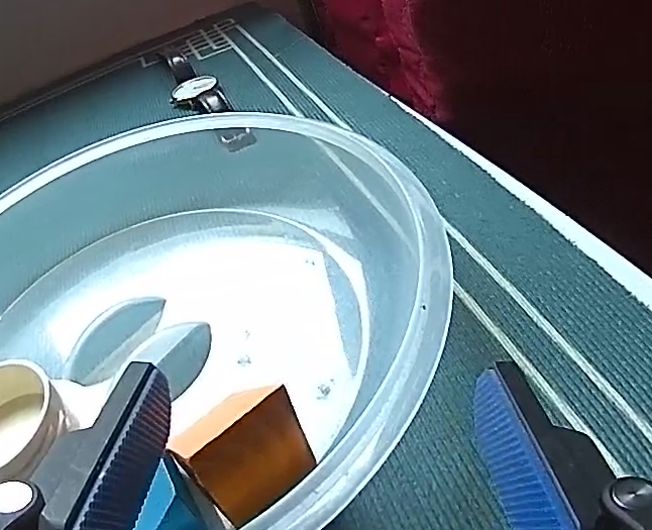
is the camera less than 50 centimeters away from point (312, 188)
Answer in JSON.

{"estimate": true}

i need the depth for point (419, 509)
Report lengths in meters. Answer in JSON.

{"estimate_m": 0.154}

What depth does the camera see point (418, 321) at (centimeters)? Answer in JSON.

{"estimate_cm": 15.9}

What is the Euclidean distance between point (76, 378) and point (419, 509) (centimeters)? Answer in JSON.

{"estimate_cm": 13.2}

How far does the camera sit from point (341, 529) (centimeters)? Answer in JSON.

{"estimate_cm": 15.5}

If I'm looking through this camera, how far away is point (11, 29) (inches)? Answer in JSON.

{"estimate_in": 17.6}

